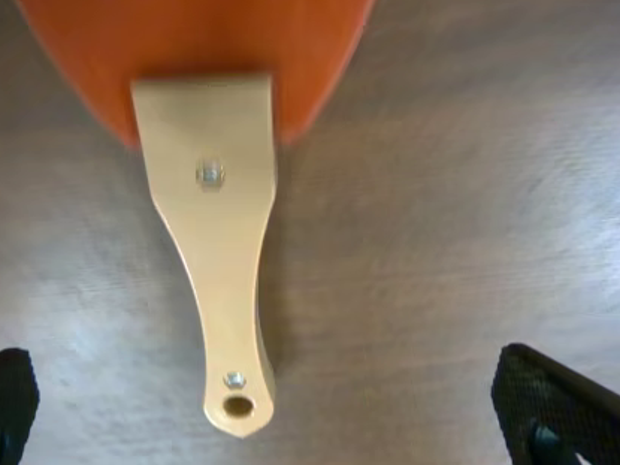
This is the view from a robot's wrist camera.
Teleop check — nudging the hand 0.9 inches forward, would it still be short of the handle near (205,123)?
Yes.
teleop check: sideways distance from claw to the handle near (205,123) in inches? Just the number. Positive means right.
-0.6
Would a 0.9 inches advance of the TCP along its approach vector fall short of the orange blade?
Yes.
In end-effector terms, how much left/right and up/down until the tool tip points at the orange blade in inches? Just the number. Count right and down as positive.
-1.1, -2.5
For the tool to point directly at the handle near (205,123), does it move up or down in the camera picture?
up
